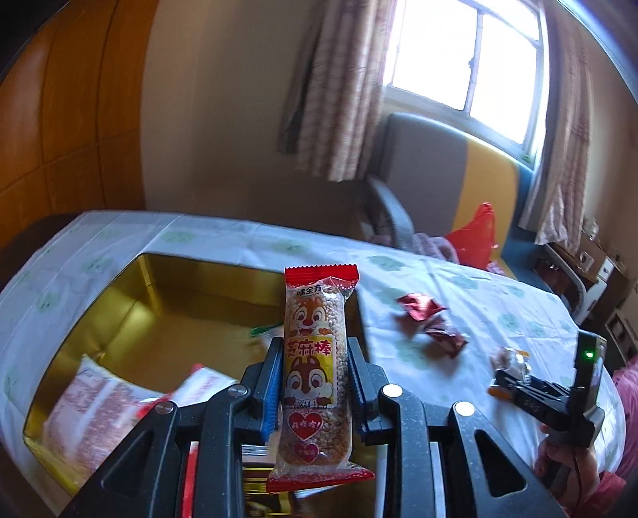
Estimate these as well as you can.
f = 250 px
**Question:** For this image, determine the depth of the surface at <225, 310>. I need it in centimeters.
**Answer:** 27.7 cm

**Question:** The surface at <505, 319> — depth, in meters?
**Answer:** 0.352 m

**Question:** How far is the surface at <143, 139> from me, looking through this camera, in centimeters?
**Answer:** 112.2 cm

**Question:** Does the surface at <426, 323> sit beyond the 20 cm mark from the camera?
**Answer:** Yep

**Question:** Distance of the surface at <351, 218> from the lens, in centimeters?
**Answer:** 133.0 cm

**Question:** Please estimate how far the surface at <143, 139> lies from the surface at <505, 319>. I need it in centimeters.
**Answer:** 192.6 cm

